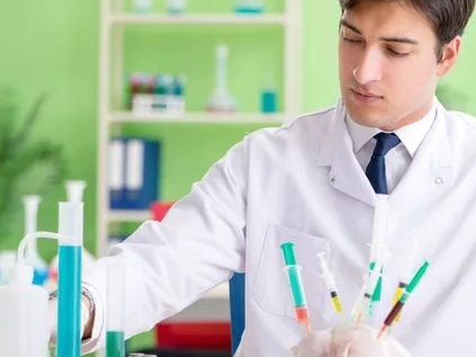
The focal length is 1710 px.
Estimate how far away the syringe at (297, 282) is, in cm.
268.5
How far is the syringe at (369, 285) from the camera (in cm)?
266.5
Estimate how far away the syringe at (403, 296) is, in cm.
262.8
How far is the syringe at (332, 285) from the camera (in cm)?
271.1
